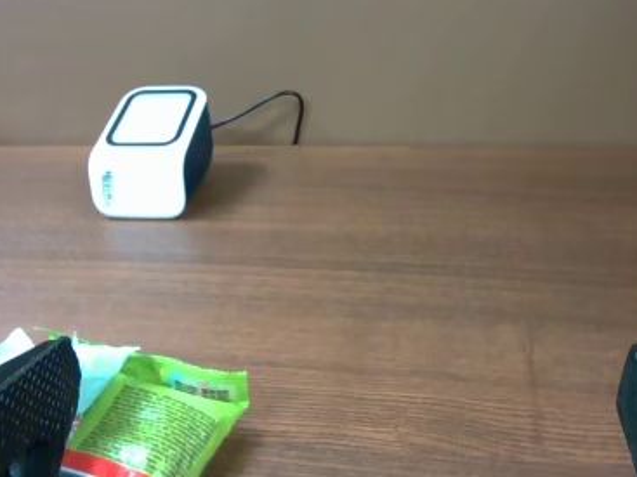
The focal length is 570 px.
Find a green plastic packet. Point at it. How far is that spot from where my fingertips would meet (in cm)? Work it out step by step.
Where the fingertips would meet: pixel (347, 369), depth ≈ 9.5 cm
Green plastic packet: pixel (155, 425), depth ≈ 26.0 cm
Forward = object depth - fingertip depth = 26.0 - 9.5 = 16.5 cm
Right of the fingertips ≈ -9.0 cm
Down from the fingertips ≈ 8.8 cm
Straight-line distance = √(forward² + right² + down²) = √(16.5² + (-9.0)² + 8.8²) = 20.8 cm
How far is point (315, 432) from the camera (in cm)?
29.8
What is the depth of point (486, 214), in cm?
48.8
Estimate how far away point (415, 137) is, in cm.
62.8
